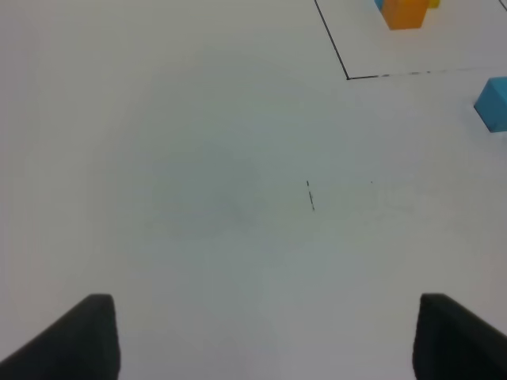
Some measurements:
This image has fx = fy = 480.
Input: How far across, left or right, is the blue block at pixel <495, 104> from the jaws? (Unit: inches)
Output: 9.2 in right, more or less.
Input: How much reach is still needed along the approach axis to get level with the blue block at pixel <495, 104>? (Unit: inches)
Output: 14.7 in more.
